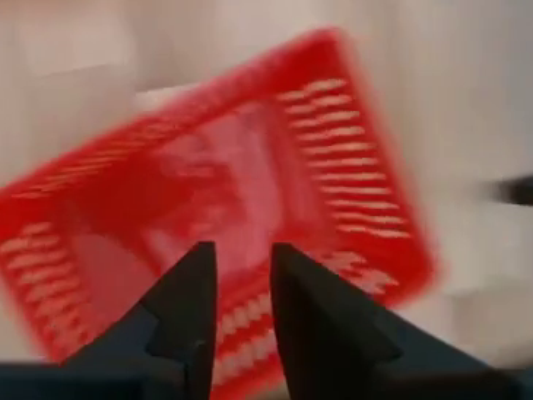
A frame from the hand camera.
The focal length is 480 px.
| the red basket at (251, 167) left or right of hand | right |
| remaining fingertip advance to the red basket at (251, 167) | 5.1 inches |
